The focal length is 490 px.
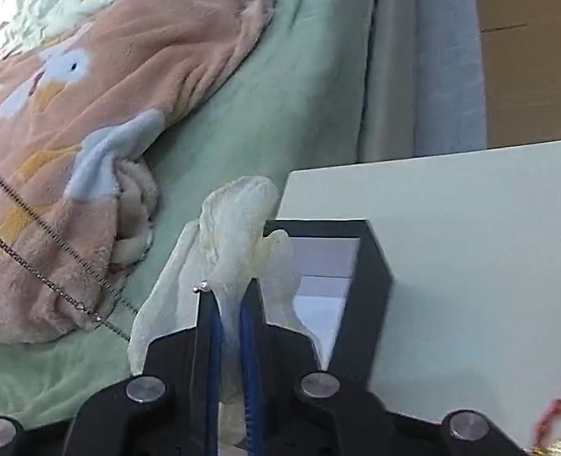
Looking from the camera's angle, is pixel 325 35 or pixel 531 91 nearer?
pixel 325 35

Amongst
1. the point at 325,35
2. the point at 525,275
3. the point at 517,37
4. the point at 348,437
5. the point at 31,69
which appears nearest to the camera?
the point at 348,437

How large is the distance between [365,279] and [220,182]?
20.5 centimetres

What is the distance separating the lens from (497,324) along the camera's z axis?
0.236 meters

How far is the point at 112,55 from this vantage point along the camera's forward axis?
0.493m

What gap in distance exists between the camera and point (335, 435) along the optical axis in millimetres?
71

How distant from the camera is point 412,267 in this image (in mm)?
280

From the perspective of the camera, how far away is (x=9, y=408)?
353 millimetres

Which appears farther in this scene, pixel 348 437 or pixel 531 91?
pixel 531 91

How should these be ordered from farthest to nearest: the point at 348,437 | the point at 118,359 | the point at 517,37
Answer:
1. the point at 517,37
2. the point at 118,359
3. the point at 348,437

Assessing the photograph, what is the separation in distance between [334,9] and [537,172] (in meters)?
0.362

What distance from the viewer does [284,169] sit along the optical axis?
0.394 metres

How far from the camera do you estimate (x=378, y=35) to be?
73.7 centimetres

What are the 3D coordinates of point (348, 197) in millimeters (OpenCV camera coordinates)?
(47, -20, 332)

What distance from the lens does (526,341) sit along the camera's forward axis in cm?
22.3

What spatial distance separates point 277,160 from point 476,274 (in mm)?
201

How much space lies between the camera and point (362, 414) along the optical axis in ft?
0.246

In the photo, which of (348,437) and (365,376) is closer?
(348,437)

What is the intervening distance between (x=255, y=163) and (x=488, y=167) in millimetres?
193

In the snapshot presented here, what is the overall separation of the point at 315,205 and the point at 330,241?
0.086 m

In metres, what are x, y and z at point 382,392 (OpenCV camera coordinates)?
(0.055, 0.087, 0.244)

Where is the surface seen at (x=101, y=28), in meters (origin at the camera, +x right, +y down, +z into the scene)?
(-0.214, -0.239, 0.524)

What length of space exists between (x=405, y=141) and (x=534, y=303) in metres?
0.549
